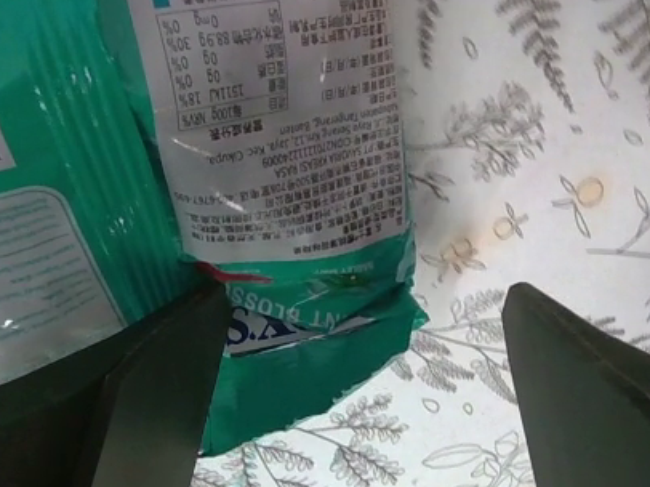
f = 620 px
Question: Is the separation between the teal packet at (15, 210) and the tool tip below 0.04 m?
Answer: no

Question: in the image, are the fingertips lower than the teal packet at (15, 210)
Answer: yes

